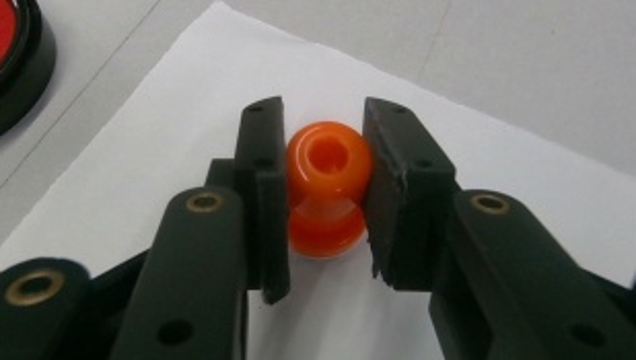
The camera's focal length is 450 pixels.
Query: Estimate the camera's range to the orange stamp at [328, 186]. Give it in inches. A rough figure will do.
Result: ~4 in.
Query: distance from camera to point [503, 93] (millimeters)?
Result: ~144 mm.
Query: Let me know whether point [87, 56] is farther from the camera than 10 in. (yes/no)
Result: No.
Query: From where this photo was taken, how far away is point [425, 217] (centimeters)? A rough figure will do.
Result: ~8 cm.
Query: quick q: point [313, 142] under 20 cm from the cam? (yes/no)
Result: Yes.
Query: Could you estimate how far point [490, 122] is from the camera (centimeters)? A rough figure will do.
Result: ~14 cm.
